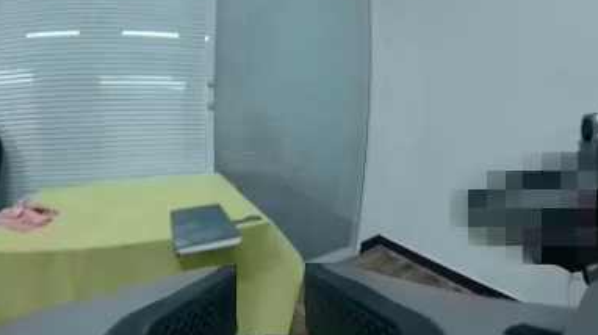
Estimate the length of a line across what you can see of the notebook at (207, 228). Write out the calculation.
Physical span ≈ 14.5 cm
Opposite edges: (170, 234), (234, 224)
Span in pixels = sqrt((234 - 170)^2 + (234 - 224)^2) = 65 px
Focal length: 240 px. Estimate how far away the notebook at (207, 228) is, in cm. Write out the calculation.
Depth = focal length * physical span / span in pixels = 240 * 14.5 / 65 = 53.5 cm
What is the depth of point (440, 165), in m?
1.277
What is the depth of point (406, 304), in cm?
6.3
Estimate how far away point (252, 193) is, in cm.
124.4
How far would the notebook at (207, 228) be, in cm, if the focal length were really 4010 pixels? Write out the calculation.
Depth = focal length * physical span / span in pixels = 4010 * 14.5 / 65 = 894.5 cm
